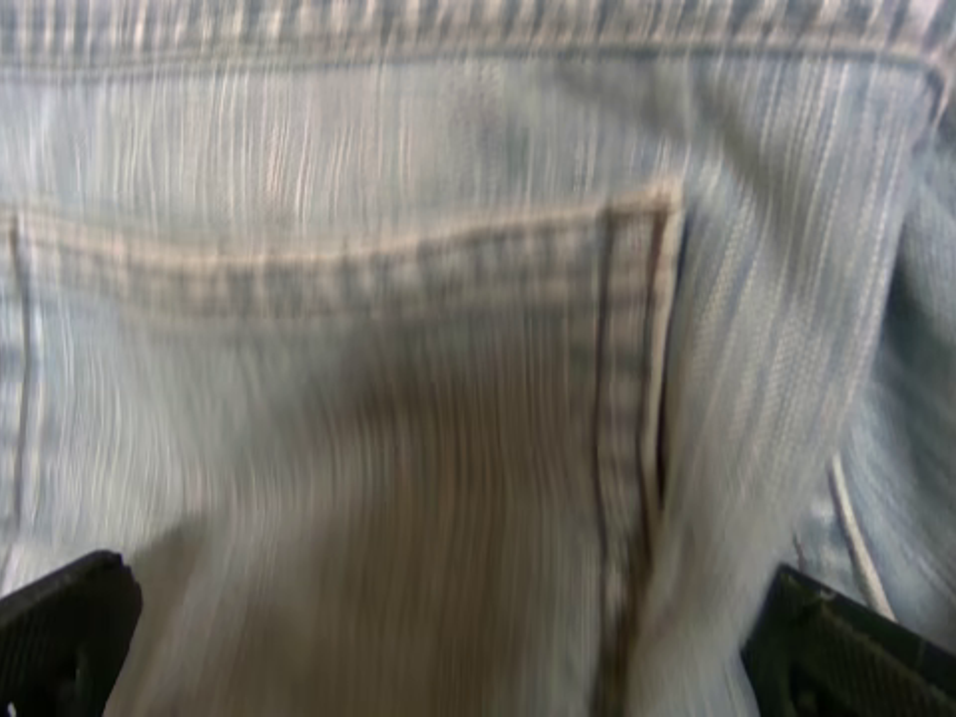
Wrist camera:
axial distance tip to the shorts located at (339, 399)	1.8 cm
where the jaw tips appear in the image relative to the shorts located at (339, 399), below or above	Below
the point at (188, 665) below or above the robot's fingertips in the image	Below
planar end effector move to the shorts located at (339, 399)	Left: 1.5 cm, up: 2.2 cm
